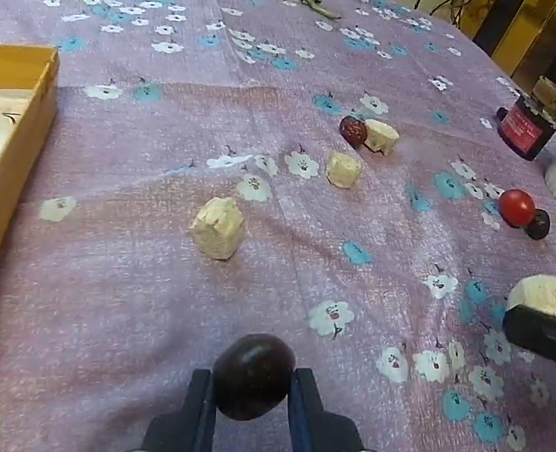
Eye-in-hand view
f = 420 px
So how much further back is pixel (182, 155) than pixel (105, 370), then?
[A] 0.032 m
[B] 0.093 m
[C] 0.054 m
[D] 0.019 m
[B] 0.093 m
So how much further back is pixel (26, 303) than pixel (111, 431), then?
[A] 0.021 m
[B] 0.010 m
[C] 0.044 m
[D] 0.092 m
[A] 0.021 m
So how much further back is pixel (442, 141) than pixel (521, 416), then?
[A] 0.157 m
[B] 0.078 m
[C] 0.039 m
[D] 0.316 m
[A] 0.157 m
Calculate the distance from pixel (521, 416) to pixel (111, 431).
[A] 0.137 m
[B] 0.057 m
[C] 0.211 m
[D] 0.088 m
[C] 0.211 m
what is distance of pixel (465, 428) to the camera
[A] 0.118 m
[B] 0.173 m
[B] 0.173 m
